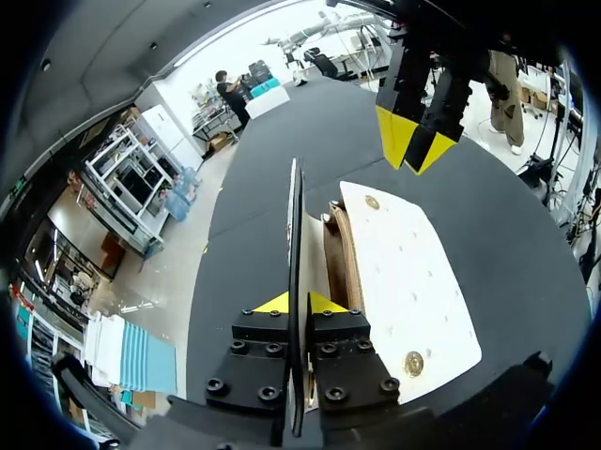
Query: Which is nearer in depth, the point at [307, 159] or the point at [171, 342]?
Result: The point at [307, 159]
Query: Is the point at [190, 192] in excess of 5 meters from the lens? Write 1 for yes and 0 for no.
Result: 0
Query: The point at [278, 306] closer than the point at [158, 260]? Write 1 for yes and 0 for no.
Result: 1
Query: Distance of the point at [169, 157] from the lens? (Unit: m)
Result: 3.33 meters
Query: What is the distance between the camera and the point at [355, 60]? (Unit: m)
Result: 3.46 meters
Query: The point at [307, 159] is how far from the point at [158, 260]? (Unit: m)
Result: 2.97 meters
